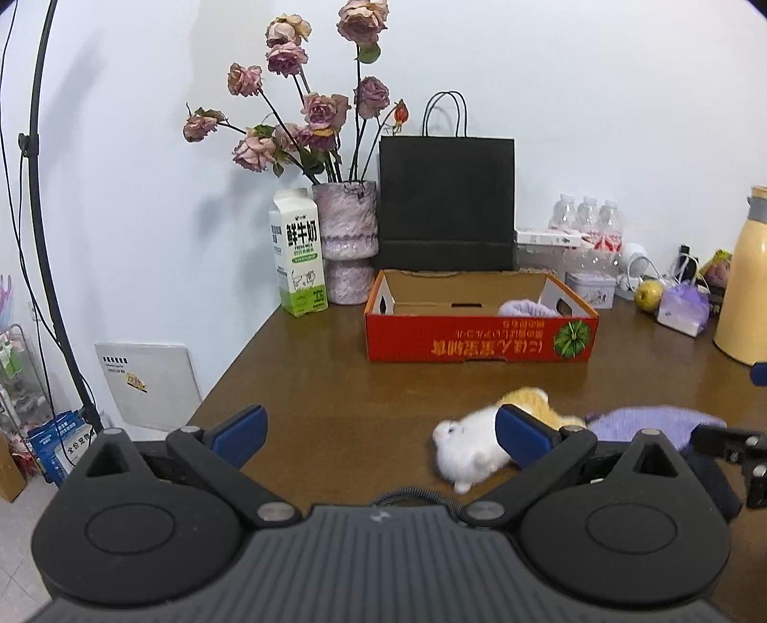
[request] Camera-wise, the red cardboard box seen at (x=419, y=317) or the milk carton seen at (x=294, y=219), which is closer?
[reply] The red cardboard box.
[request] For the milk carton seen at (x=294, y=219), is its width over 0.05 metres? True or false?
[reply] True.
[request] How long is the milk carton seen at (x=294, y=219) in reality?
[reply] 0.234 metres.
